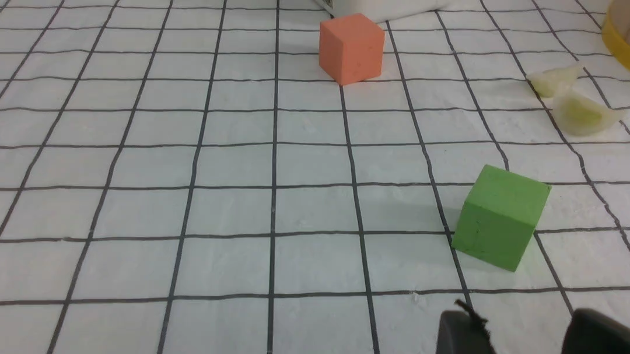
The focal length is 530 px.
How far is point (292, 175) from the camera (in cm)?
31.5
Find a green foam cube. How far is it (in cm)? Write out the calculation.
Pixel: (506, 202)
Edge pixels: (482, 259), (516, 174)
Apparent span = √((516 − 482)² + (259 − 174)²) = 92 px
True span ≈ 4.6 cm
Distance from the camera = focal length × true span ÷ apparent span = 530 × 4.6 ÷ 92 = 26.5 cm
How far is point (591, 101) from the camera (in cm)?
38.4
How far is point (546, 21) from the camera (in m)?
0.484
